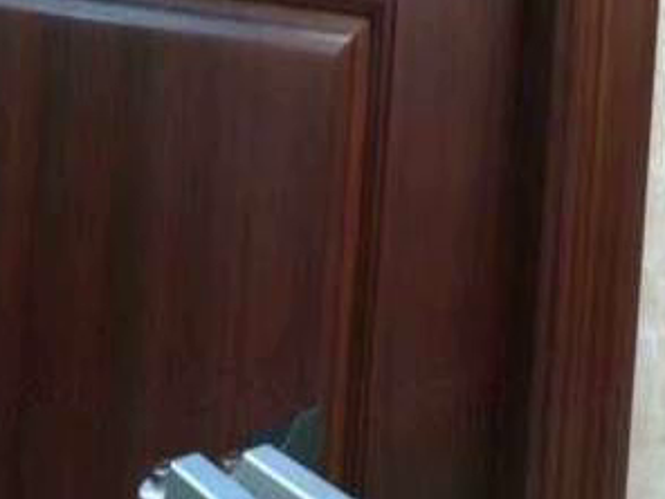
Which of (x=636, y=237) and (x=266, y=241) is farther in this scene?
(x=266, y=241)

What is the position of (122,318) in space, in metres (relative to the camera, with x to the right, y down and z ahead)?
(-0.173, 0.042, 0.670)

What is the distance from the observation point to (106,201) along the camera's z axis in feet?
2.169

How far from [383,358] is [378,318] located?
28 millimetres

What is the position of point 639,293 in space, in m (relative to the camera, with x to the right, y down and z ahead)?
(0.236, 0.026, 0.532)

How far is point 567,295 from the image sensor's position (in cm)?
54.3

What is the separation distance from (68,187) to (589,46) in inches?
17.28

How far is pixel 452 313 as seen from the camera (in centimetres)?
66.6

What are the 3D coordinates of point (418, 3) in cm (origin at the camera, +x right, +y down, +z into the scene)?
(7.9, -16.5, 64.4)

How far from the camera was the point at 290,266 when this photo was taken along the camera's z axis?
0.666 metres

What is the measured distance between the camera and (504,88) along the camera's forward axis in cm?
64.8

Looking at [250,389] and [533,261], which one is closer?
[533,261]

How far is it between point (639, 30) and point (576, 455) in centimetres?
24.9

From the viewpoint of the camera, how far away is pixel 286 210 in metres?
0.662

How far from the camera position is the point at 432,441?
0.676m

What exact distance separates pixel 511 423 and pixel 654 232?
6.78 inches

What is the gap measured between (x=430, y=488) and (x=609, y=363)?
8.31 inches

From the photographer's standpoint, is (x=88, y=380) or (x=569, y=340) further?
(x=88, y=380)

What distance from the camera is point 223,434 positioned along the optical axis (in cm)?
67.9

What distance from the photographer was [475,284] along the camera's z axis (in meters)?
0.663

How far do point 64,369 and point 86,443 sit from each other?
2.02 inches
